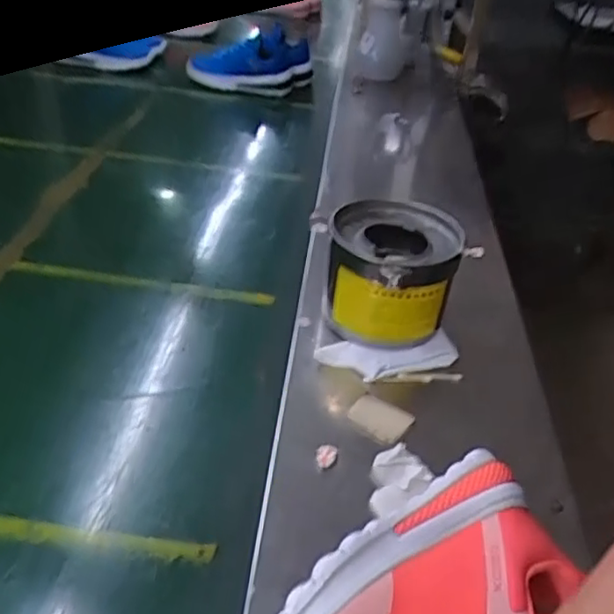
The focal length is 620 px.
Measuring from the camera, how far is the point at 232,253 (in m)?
0.997

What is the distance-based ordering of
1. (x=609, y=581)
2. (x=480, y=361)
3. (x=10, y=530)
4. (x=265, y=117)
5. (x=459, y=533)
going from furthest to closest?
(x=265, y=117)
(x=480, y=361)
(x=10, y=530)
(x=459, y=533)
(x=609, y=581)

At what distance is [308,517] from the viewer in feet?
1.654

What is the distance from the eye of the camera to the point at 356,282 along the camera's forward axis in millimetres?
633

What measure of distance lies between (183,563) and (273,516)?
0.260 feet

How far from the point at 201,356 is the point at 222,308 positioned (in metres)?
0.092

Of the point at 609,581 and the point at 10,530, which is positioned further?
the point at 10,530

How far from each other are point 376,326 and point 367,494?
191mm

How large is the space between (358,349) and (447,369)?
95mm

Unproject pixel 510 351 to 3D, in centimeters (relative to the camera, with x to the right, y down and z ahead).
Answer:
(21.6, 4.7, 66.1)

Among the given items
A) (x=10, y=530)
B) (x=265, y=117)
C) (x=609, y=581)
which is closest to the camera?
(x=609, y=581)

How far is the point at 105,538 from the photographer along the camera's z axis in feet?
1.647

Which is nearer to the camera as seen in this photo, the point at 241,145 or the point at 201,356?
the point at 201,356

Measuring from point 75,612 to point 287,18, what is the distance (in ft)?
6.263

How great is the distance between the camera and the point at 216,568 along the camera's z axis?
1.609ft

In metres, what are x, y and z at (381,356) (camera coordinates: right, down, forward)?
(0.078, 0.052, 0.655)

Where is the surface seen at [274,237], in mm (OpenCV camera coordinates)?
(-52, -109, 974)

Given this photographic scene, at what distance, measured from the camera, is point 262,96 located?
52.35 inches

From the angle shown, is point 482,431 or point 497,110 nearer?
point 482,431

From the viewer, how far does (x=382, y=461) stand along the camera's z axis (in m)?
0.547

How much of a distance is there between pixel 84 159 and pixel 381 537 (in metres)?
0.824

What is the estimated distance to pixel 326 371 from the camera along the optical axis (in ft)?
2.097

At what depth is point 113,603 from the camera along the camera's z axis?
1.510ft
